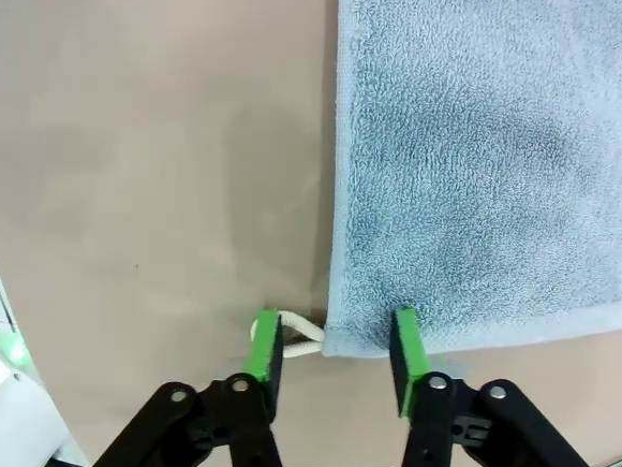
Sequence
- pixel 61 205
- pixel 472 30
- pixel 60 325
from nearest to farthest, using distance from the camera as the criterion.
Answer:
pixel 472 30
pixel 61 205
pixel 60 325

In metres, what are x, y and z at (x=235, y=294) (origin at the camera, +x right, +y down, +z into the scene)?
(-0.030, 0.025, 0.153)

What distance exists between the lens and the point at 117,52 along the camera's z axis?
0.115 m

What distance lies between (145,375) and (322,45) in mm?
165

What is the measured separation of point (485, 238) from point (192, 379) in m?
0.146

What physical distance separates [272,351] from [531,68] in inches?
5.38

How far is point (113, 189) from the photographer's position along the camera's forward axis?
0.135 m

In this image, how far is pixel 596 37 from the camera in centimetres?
11.2

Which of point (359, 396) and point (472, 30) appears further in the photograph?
point (359, 396)

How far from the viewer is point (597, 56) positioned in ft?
0.377

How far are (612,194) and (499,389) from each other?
0.112 m

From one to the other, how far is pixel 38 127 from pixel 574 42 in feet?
0.700

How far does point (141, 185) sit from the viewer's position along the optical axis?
13.5 cm

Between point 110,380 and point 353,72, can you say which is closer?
point 353,72

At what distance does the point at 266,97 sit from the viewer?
12.4 centimetres

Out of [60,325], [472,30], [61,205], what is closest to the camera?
[472,30]

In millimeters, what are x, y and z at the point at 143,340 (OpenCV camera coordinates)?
(-77, 49, 163)

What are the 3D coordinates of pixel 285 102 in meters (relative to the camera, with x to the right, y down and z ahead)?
(-0.009, -0.044, 0.125)

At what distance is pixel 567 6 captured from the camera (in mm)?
108

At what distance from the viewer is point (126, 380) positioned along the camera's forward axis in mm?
173

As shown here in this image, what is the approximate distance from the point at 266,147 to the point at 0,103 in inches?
4.65

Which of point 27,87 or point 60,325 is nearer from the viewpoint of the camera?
point 27,87

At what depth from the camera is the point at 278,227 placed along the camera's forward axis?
0.142m
